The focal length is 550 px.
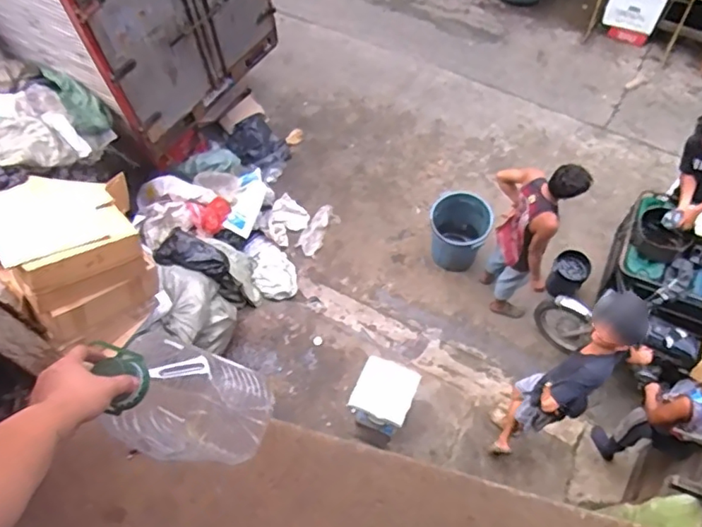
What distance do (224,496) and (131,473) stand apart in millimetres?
203

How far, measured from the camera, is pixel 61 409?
20.40 inches

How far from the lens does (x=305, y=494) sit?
120.0 centimetres

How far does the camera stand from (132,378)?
630mm

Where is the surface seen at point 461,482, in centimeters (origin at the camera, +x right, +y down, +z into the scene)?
(24.4, 48.4, 121.1)

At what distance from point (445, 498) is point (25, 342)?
932mm

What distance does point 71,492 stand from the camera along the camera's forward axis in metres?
1.123

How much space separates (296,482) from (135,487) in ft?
1.115

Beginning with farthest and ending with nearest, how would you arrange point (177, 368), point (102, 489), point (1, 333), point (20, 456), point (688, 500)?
point (688, 500) → point (102, 489) → point (1, 333) → point (177, 368) → point (20, 456)

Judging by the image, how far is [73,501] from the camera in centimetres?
111.8

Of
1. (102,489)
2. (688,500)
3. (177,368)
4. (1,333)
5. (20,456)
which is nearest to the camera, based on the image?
(20,456)

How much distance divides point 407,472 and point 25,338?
847mm

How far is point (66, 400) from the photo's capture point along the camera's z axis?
0.531 metres

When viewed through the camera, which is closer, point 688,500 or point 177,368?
point 177,368

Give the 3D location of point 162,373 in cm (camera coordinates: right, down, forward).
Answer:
(-23.4, 13.7, 68.2)

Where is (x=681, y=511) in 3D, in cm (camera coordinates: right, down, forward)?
(137.2, 102.9, 227.3)

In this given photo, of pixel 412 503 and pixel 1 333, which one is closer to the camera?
pixel 1 333

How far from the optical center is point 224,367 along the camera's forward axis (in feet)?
2.797

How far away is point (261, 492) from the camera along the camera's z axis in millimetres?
1196

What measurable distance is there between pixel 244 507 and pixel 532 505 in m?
0.625

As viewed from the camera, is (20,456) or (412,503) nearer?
(20,456)

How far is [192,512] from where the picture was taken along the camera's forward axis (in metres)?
1.159

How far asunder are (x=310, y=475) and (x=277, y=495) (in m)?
0.083
